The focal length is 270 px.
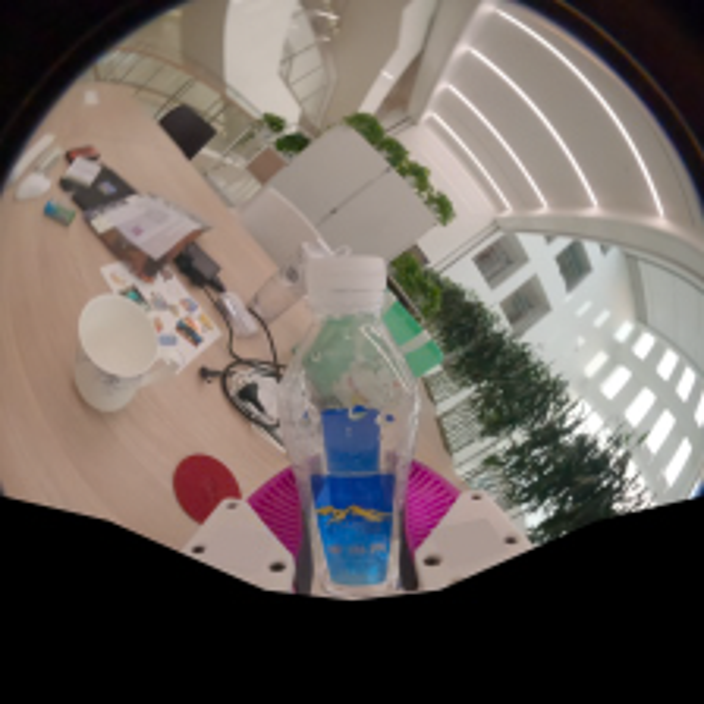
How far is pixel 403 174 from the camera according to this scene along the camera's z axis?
2422 mm

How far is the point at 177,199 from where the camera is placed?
53.7 centimetres

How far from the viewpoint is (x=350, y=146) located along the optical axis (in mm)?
2218

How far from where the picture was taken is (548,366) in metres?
2.496

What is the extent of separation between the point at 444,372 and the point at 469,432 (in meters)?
1.170

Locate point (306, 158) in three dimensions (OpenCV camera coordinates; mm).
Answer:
(-485, -1964, 2276)

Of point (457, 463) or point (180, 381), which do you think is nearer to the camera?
point (180, 381)

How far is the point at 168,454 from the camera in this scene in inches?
8.98

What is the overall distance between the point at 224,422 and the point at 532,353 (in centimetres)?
334.8

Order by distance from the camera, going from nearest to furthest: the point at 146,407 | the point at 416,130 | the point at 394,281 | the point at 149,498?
1. the point at 149,498
2. the point at 146,407
3. the point at 394,281
4. the point at 416,130

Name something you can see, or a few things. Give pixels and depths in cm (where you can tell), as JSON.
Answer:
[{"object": "clear plastic water bottle", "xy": [350, 394]}, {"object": "red round coaster", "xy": [205, 485], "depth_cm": 24.4}, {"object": "light table", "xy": [64, 441]}, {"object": "white chair", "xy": [287, 227], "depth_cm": 89.8}, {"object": "white cup", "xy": [108, 347]}]

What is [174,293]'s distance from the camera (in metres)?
0.376

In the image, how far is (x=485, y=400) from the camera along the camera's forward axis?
2.903 meters

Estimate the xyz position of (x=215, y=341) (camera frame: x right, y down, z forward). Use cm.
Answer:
(-22.7, -1.6, 41.1)

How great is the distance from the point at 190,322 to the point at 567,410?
2.928 meters

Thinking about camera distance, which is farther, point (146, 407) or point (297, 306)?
point (297, 306)

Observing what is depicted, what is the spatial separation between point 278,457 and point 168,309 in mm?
281

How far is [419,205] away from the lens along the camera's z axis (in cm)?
245.1
